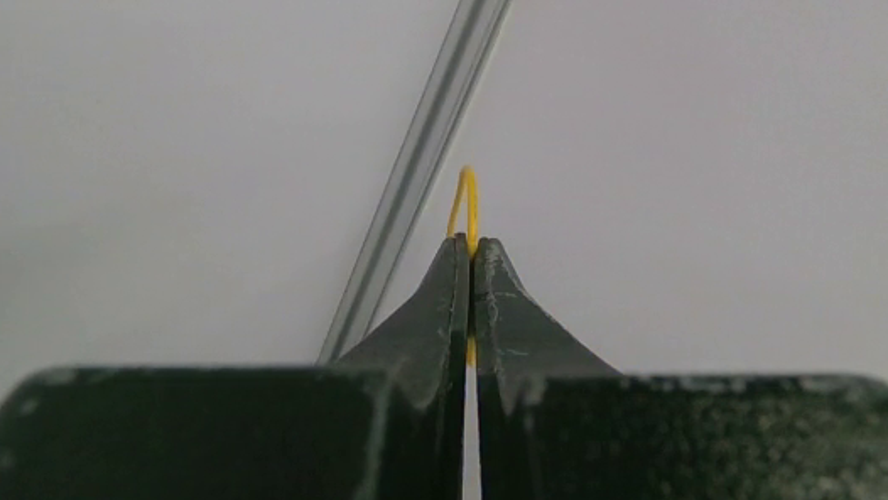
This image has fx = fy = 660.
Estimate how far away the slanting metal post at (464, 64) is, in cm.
52.2
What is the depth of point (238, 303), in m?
0.565
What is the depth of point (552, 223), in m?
0.560
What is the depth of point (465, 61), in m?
0.527
